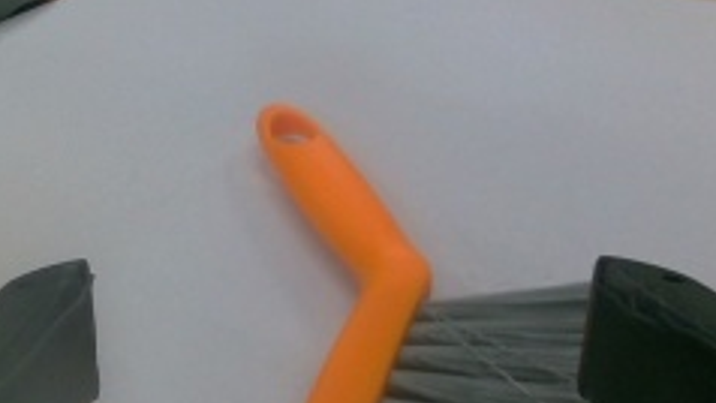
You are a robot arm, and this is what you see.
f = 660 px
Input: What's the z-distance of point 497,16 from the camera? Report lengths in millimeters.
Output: About 340 millimeters from the camera.
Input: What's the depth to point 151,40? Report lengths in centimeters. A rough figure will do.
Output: The camera is 34 centimeters from point 151,40.
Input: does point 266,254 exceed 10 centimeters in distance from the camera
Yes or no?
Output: Yes.
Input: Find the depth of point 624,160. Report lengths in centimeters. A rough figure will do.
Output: Roughly 24 centimeters from the viewpoint.
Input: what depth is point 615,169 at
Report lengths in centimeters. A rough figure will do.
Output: Maybe 24 centimeters.
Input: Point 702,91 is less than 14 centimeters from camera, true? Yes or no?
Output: No.
